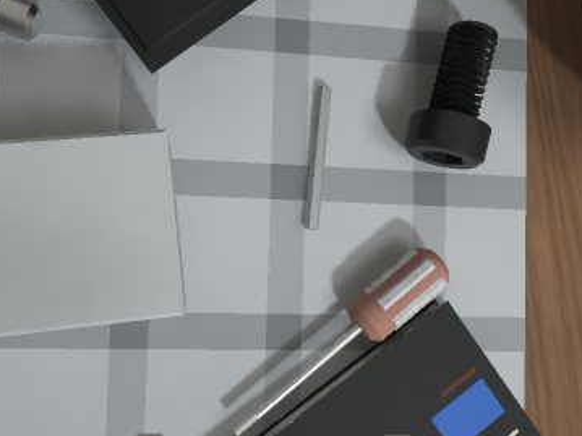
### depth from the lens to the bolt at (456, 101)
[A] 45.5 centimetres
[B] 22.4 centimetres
B

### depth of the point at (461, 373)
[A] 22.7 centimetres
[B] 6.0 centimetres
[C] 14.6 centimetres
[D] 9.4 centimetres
A

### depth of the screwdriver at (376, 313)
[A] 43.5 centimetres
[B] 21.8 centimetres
B

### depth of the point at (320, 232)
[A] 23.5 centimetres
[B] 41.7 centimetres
A

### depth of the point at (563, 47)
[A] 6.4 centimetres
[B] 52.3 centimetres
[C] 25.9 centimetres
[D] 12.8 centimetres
C

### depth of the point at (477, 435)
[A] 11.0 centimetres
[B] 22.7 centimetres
B

